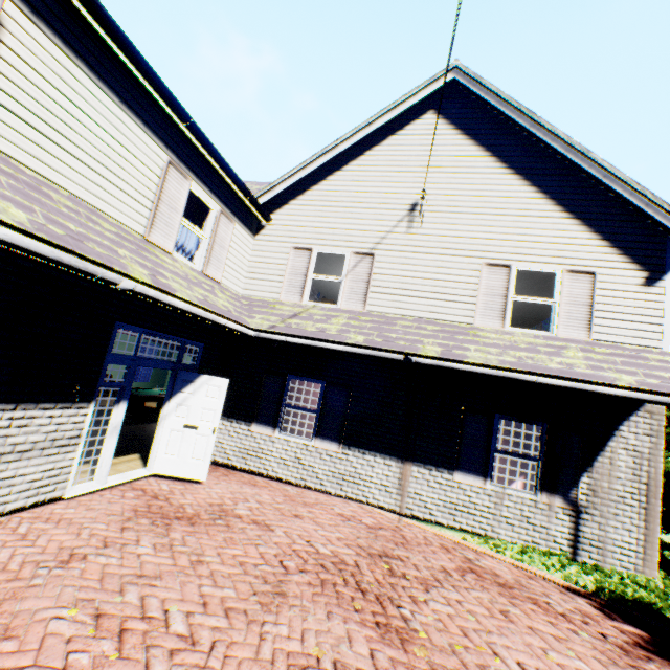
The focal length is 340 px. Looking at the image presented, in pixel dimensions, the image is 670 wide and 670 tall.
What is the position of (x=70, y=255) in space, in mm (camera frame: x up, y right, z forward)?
(837, -2799, 3547)

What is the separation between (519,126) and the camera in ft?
26.9

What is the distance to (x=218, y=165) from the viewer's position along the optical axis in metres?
7.38

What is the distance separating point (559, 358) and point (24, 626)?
8391mm

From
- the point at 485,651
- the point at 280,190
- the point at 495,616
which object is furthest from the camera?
the point at 280,190

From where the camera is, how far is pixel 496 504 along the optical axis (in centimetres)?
715

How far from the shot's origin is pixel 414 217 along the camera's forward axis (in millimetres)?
8750

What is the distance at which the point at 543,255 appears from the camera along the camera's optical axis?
784 centimetres

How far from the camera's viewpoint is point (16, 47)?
13.1ft

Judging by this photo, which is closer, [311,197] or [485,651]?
[485,651]

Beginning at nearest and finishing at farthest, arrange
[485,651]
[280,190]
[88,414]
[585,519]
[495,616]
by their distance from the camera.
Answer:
[485,651] → [495,616] → [88,414] → [585,519] → [280,190]

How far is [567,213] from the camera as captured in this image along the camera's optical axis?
7.89 metres

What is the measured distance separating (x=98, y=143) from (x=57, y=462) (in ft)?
16.2

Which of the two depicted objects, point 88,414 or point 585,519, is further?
point 585,519

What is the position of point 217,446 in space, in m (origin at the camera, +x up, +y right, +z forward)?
(-2.95, -3.11, 8.85)

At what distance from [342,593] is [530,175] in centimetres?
949

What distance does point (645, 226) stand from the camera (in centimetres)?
746

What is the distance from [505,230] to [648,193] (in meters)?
2.77

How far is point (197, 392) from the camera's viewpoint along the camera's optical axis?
739 centimetres

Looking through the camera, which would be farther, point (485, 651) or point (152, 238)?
point (152, 238)

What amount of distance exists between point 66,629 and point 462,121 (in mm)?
11721

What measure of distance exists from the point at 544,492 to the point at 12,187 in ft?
32.3

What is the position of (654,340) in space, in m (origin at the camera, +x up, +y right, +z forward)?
(-0.12, 6.71, 7.03)
